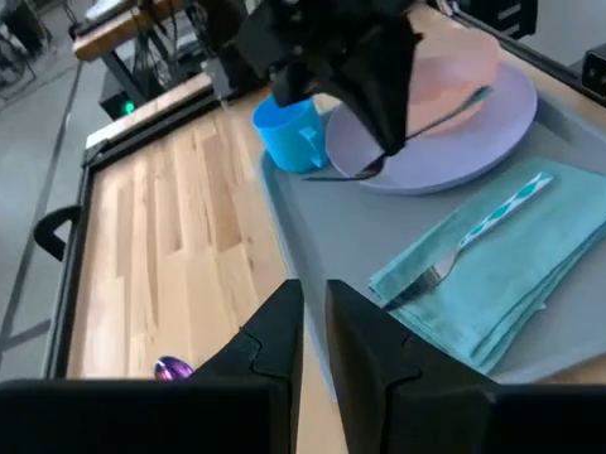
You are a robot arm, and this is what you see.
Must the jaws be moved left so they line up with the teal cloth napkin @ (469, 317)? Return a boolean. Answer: False
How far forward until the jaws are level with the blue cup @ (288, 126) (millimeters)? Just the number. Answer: 428
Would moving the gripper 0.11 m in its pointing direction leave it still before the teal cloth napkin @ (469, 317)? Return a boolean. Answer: True
